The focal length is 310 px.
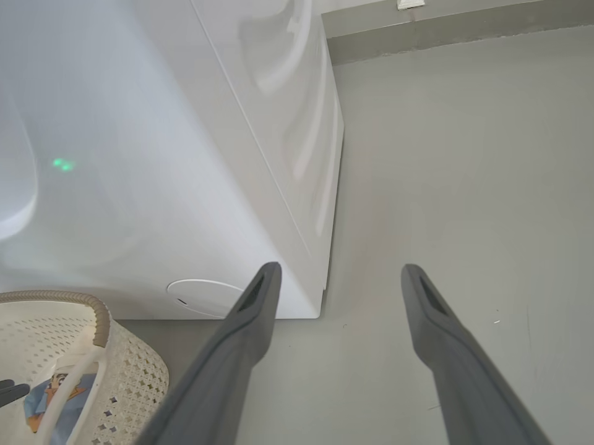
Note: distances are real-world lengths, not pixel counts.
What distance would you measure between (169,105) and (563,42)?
0.822 metres

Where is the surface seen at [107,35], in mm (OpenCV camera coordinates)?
(-78, -77, 130)

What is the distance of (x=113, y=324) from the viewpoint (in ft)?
1.023

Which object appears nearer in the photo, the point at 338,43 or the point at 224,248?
the point at 224,248

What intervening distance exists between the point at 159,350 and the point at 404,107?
57.9 centimetres

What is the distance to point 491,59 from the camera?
601 mm

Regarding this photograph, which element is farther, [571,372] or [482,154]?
[482,154]

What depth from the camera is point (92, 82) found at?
149 mm

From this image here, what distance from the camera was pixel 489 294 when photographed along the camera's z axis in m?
0.309

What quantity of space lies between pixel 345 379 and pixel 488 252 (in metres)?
0.222

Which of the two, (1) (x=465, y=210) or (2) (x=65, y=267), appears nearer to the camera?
(2) (x=65, y=267)

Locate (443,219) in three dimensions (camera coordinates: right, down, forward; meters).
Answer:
(0.198, -0.003, 0.389)

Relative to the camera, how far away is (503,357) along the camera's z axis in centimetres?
26.6

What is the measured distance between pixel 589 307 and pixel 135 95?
0.413 meters

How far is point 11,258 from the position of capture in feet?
1.056

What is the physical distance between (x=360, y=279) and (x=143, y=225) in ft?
0.812

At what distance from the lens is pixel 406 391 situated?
27.9cm

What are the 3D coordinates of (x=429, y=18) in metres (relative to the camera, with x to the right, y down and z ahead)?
(0.300, -0.465, 0.644)

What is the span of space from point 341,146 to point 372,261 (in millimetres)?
236

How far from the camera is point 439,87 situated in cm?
59.2

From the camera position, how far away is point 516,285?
0.304 meters

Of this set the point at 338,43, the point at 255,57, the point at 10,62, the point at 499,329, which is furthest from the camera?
the point at 338,43

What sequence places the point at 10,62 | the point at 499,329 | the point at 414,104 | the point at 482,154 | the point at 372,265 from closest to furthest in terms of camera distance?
1. the point at 10,62
2. the point at 499,329
3. the point at 372,265
4. the point at 482,154
5. the point at 414,104
